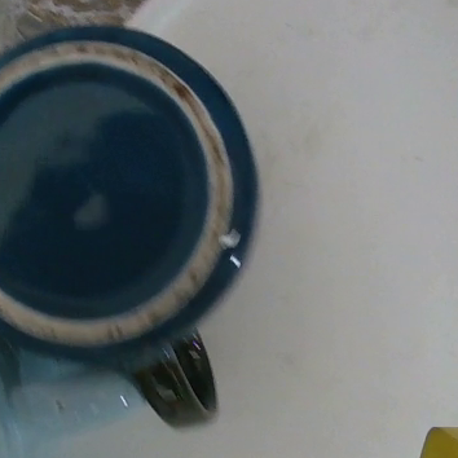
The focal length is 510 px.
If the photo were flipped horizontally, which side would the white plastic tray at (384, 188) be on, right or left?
left
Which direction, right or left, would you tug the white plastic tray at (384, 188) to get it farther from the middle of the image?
right
